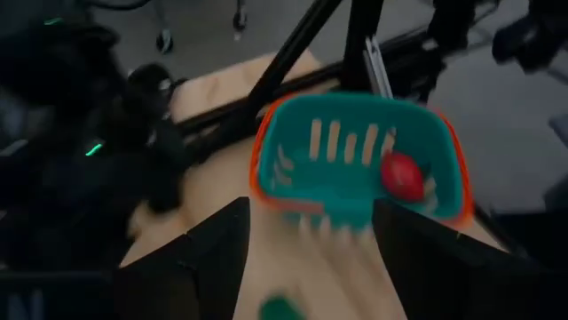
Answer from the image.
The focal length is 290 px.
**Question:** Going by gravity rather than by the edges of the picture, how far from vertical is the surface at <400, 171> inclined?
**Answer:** 76°

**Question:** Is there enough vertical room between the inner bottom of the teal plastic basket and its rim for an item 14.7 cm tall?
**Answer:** No

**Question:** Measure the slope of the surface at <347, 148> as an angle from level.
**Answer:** 58°

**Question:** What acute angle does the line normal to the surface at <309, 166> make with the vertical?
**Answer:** 11°

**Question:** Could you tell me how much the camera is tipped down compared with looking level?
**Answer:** 56°

